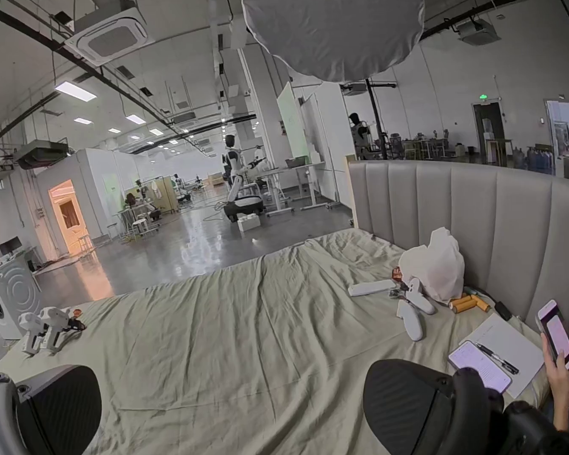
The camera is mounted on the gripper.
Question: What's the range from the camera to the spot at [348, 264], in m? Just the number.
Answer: 0.925

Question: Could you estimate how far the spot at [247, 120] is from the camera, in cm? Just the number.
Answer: 686.2

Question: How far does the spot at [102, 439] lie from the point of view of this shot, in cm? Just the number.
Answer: 28.3

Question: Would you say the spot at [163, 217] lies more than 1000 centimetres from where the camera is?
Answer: no

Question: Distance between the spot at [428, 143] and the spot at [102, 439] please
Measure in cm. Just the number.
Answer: 987.9

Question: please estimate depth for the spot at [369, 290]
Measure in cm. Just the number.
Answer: 73.0

